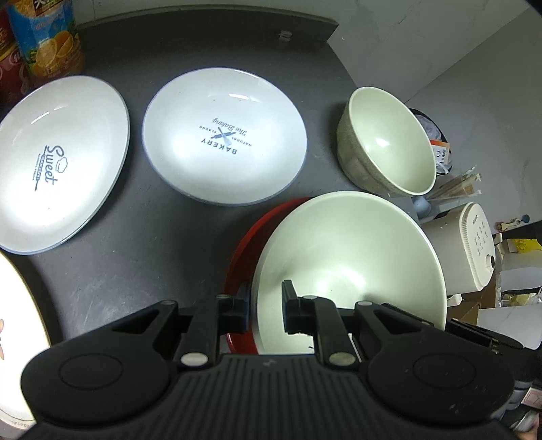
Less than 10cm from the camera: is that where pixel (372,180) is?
no
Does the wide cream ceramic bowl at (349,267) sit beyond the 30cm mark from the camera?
no
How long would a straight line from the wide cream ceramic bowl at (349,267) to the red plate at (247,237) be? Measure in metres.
0.10
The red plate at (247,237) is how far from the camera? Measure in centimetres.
17
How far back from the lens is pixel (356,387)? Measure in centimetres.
5
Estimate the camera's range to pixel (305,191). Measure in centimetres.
28
